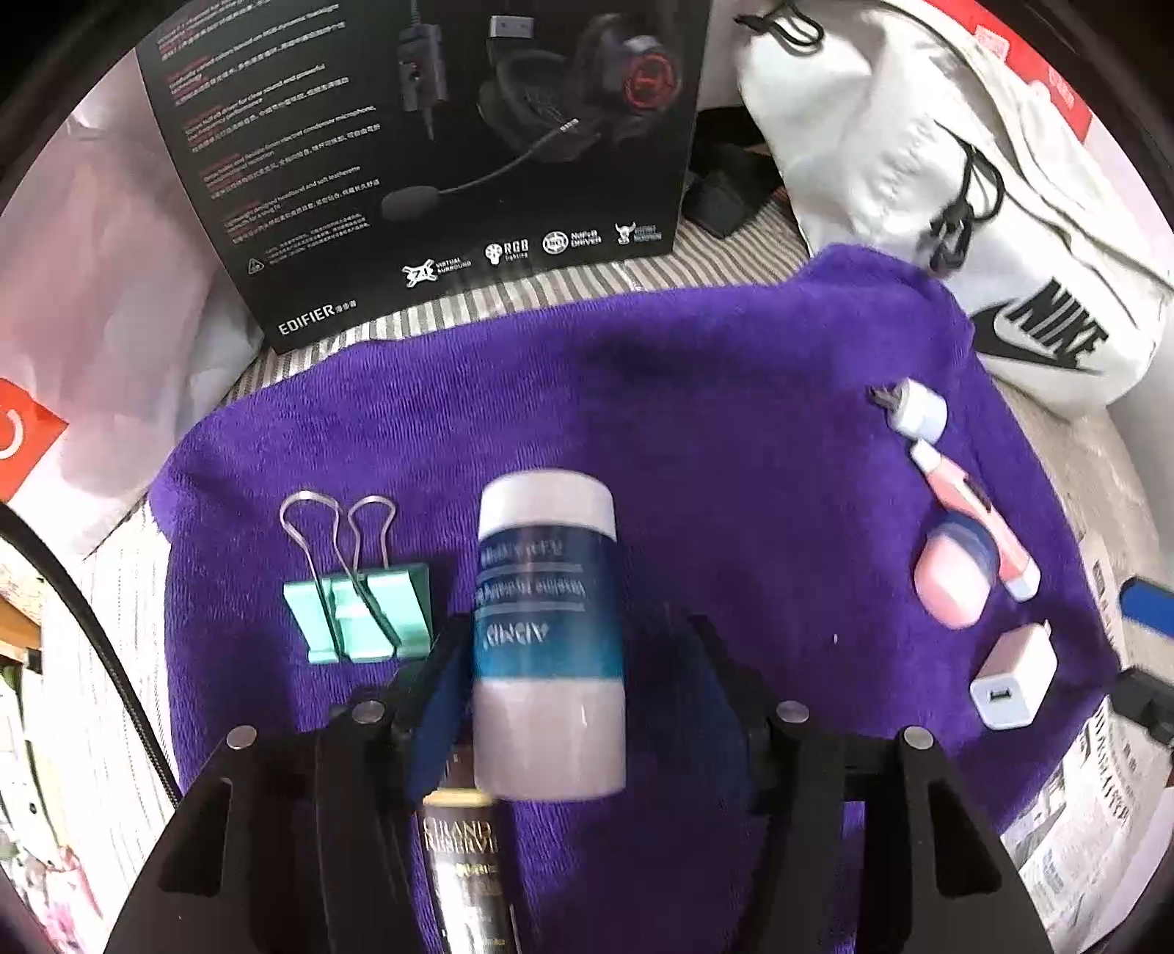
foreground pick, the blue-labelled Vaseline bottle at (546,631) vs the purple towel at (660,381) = blue-labelled Vaseline bottle
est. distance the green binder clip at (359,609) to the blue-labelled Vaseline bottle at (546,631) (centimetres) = 5.7
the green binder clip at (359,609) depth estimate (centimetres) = 11.1
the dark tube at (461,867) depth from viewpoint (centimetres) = 8.8
